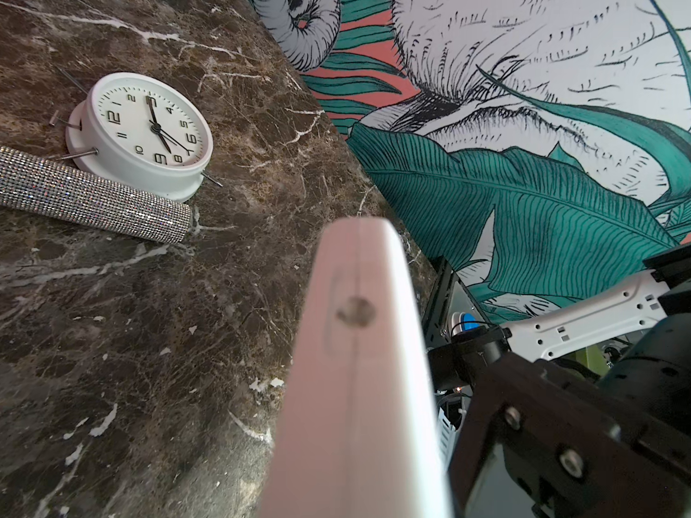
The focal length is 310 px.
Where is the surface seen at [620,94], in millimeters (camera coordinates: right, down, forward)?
(454, -254, 478)

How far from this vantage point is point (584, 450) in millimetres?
91

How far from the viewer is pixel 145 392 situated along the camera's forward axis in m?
0.26

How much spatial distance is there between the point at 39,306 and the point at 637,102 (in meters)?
0.79

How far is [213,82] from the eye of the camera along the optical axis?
45.5 cm

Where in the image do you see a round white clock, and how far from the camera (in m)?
[146, 130], 0.306 m

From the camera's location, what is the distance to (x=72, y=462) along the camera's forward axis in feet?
0.74

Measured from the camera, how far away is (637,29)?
43.6cm

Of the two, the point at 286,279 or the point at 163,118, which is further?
the point at 286,279

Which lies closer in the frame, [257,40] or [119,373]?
[119,373]

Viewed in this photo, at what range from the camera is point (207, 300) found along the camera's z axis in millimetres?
327

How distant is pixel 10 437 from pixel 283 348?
0.672 ft

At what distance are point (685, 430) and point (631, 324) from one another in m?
0.32

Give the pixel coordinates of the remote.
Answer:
(358, 365)

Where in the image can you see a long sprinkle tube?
[49, 187]

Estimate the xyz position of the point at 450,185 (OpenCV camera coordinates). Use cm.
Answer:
(23.1, -15.2, 67.0)

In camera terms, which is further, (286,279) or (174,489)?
(286,279)

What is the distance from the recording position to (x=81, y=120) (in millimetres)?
281

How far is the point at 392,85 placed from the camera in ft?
2.06

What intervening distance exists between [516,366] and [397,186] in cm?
63.8
